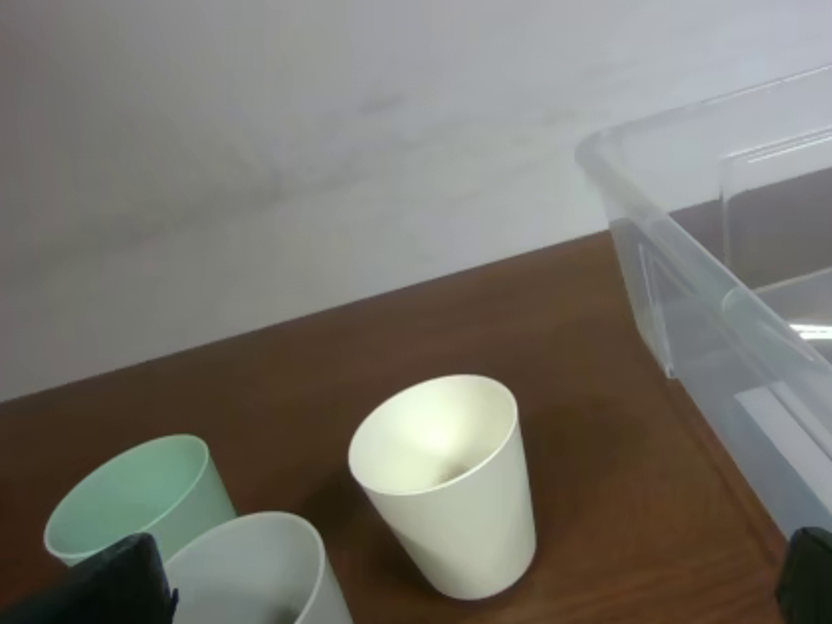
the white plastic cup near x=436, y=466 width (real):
0.06 m
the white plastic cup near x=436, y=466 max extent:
0.10 m
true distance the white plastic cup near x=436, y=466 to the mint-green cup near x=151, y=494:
0.15 m
